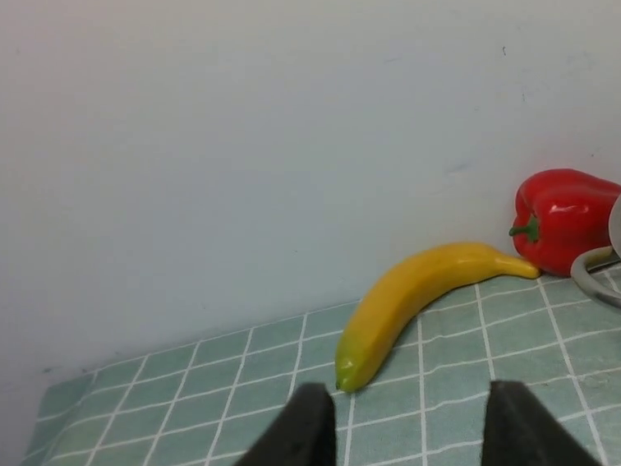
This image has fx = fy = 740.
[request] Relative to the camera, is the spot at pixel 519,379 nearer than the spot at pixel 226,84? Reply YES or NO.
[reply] YES.
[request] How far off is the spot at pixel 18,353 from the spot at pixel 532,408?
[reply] 64.3 cm.
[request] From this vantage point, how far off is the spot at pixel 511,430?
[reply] 9.4 cm.
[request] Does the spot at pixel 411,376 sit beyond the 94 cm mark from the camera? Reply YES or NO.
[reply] NO.
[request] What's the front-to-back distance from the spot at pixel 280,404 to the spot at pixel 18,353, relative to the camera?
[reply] 16.2 cm.
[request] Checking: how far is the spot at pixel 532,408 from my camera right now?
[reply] 10.1 cm.
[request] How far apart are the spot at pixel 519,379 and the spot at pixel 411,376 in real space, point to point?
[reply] 7.4 cm.
